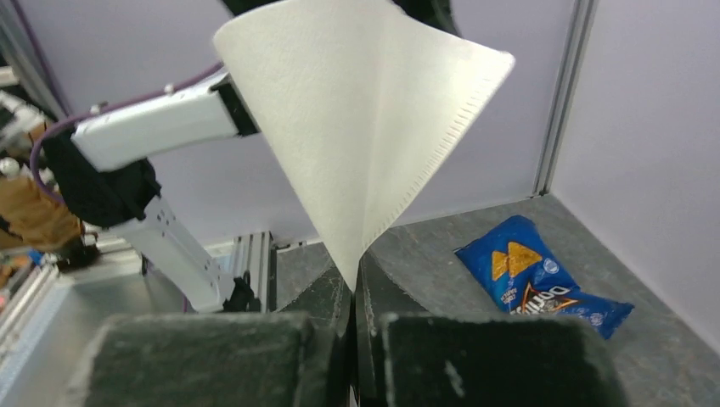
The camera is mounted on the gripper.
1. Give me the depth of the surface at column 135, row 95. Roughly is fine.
69 cm
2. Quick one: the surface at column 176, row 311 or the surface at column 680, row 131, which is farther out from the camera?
The surface at column 176, row 311
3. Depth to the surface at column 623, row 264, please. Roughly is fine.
73 cm
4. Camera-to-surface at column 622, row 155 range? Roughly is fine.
71 cm
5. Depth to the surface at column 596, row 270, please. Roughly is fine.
73 cm
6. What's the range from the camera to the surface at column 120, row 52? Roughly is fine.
64 cm
